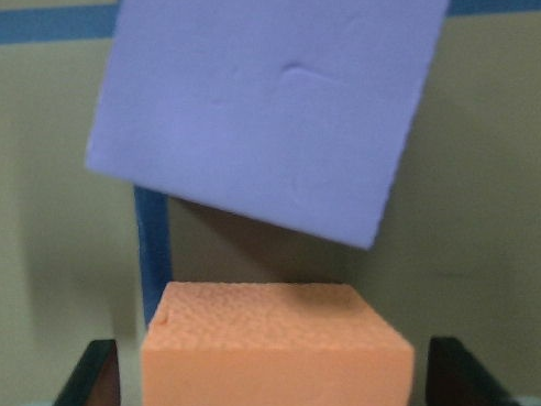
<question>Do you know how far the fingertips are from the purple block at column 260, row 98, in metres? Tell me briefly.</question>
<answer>The purple block at column 260, row 98 sits 0.088 m from the gripper's fingertips.</answer>
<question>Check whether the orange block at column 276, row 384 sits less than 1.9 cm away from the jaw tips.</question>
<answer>No.</answer>
